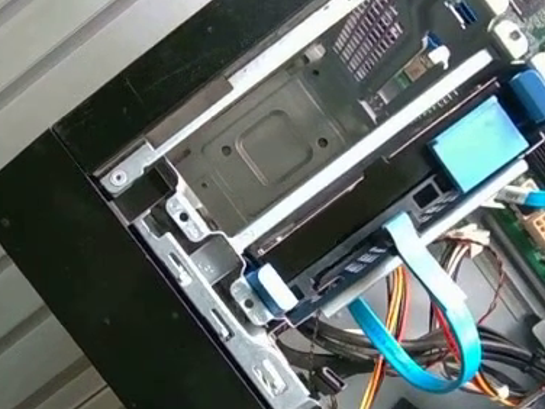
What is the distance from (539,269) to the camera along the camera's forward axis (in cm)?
34.7

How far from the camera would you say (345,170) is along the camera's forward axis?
200 mm

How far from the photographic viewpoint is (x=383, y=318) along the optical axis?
322 mm

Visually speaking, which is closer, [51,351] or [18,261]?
[18,261]

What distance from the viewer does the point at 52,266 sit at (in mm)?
171

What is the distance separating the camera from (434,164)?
0.203 meters

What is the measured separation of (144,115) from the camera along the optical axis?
17.5cm

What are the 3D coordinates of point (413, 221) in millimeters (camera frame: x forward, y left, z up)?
(198, -47, -6)

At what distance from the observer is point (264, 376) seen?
0.179 m

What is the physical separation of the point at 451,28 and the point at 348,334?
141mm

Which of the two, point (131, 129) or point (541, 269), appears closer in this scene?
point (131, 129)

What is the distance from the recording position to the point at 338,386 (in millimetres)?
270

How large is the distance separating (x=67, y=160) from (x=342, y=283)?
0.103 m

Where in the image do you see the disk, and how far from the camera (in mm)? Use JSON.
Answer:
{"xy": [473, 141], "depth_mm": 200}

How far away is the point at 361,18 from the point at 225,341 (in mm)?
176

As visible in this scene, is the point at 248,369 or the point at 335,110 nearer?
the point at 248,369

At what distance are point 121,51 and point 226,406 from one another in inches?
9.82

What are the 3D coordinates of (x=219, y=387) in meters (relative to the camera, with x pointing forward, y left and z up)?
(0.173, 0.016, -0.057)

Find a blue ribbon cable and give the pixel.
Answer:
[451, 303]
